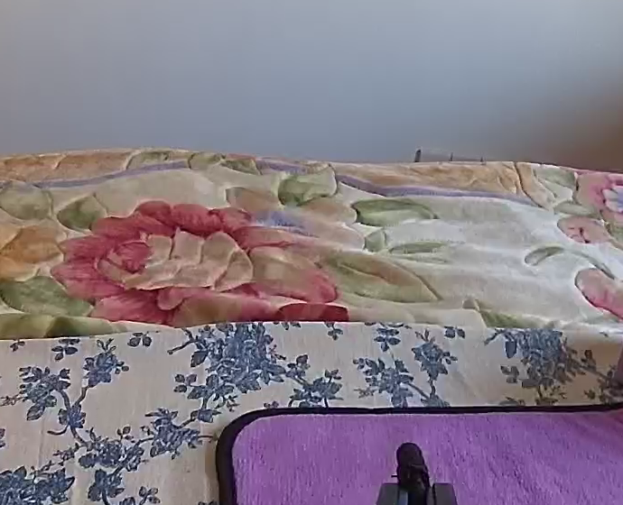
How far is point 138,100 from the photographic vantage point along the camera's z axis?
1.55 metres

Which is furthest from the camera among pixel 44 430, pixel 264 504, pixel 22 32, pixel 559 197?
pixel 22 32

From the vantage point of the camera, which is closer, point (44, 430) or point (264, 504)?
point (264, 504)

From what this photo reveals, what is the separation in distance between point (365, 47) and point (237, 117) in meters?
0.35

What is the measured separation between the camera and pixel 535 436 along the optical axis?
1.242 feet

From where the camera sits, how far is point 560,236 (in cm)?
77.3

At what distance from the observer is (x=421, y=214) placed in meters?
0.79

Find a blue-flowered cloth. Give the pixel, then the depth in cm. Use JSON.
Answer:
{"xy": [55, 425], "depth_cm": 36.0}

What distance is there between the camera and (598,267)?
710 millimetres

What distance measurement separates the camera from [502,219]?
79.4 cm

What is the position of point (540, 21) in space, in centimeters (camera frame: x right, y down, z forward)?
(56.0, -61.0, 158.6)

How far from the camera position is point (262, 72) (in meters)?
1.56

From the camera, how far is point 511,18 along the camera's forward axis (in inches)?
62.07

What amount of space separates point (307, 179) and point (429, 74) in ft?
2.96

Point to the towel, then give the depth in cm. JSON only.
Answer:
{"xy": [488, 470], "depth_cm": 34.5}

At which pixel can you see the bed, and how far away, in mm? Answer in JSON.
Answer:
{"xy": [145, 253], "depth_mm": 639}

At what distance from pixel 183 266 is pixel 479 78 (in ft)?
4.03

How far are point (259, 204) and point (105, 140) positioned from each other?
94.9 cm

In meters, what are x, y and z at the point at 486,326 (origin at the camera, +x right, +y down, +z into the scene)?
(0.141, 0.060, 0.532)

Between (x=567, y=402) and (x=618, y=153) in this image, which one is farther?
(x=618, y=153)
